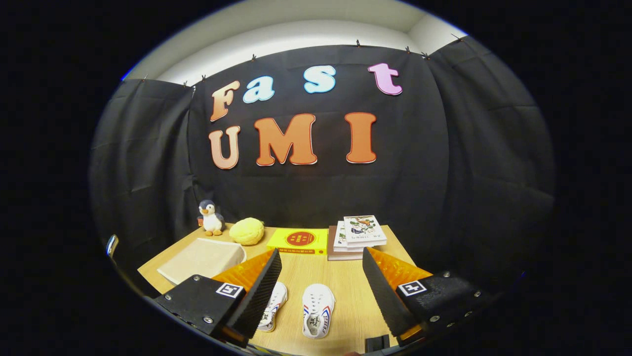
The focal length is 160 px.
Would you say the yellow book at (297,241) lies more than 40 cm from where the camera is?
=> Yes.
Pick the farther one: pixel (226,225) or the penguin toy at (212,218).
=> Pixel (226,225).
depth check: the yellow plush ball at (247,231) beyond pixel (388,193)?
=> No.
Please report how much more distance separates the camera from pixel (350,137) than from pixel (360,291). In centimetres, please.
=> 42.9 cm.
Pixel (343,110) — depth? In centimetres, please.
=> 76.5 cm.
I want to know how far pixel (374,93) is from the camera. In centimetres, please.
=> 72.2 cm.
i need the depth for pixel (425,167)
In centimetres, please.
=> 75.5 cm.
